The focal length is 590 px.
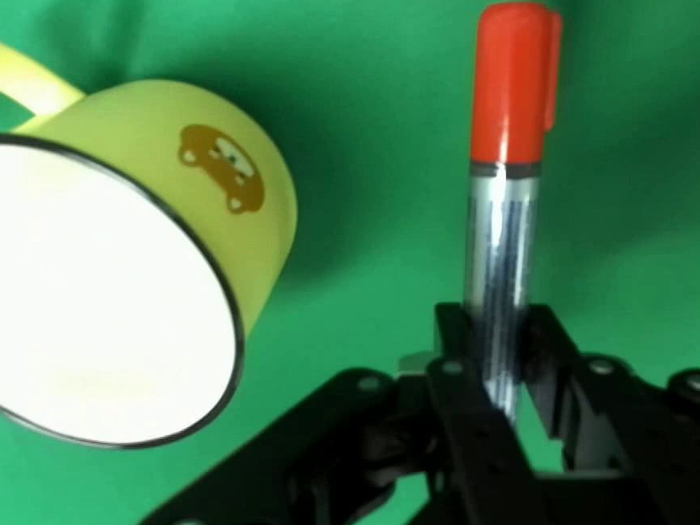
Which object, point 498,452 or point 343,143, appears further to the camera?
point 343,143

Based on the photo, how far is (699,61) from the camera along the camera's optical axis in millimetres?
175

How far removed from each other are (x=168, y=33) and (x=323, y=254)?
94mm

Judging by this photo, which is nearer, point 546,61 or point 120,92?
point 546,61

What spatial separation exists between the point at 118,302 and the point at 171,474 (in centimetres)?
19.6

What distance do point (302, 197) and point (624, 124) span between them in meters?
0.115

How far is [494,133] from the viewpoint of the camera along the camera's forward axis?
0.144 meters

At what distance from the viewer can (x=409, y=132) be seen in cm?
20.2

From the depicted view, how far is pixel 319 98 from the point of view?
0.665ft

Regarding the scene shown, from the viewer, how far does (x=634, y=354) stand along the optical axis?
9.07 inches

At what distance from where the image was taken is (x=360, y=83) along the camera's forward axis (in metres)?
0.198

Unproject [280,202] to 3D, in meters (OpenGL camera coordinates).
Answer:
(-0.023, 0.020, -0.198)

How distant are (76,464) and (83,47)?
232 millimetres

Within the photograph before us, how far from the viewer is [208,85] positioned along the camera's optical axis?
208 millimetres

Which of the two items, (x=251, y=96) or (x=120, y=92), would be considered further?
(x=251, y=96)

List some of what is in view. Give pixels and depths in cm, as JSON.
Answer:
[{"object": "mug cup", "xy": [252, 258], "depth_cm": 17.1}, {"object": "marker", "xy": [500, 233], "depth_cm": 14.9}]

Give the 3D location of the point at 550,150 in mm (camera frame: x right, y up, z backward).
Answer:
(68, 38, -196)

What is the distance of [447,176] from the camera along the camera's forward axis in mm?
208
